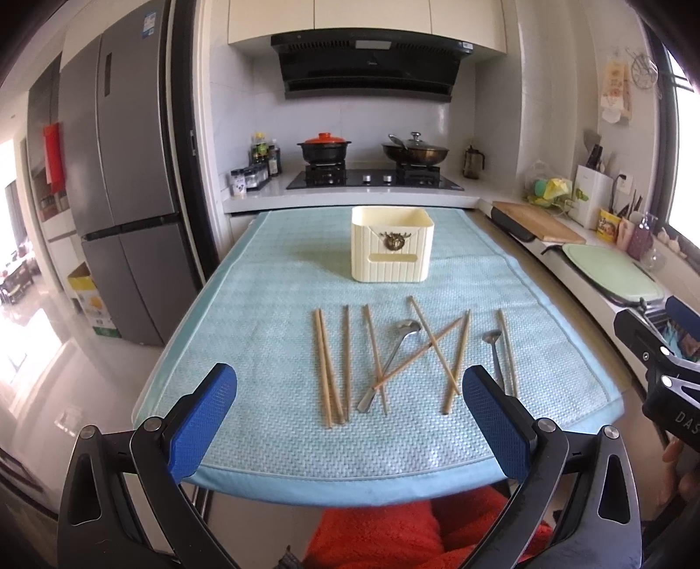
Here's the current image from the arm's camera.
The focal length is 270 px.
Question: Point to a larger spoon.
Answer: column 391, row 355

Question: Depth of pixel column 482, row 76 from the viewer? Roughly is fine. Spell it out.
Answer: Ninety-nine centimetres

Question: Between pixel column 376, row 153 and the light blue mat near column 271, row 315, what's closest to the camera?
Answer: The light blue mat near column 271, row 315

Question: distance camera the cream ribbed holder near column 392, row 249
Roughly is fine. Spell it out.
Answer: Fifty-one centimetres

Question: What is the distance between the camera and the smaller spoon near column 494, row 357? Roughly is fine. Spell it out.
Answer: Thirty-seven centimetres

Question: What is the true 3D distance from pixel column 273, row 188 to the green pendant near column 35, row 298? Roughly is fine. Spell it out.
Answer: Not in the image

